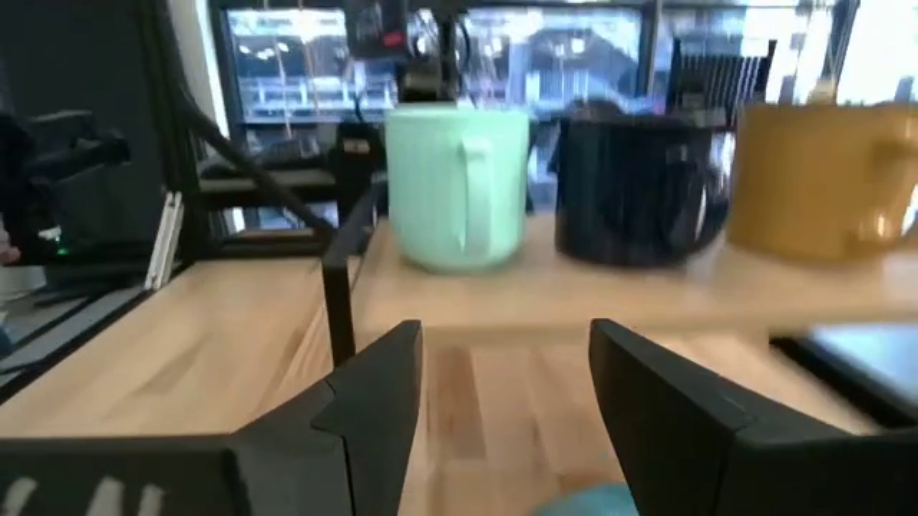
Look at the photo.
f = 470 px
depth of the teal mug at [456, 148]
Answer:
9.3 inches
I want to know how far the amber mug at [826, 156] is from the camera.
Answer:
10.4 inches
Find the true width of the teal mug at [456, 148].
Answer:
3.1 inches
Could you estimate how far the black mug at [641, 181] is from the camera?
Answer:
10.1 inches
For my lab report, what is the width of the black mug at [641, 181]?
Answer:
3.7 inches
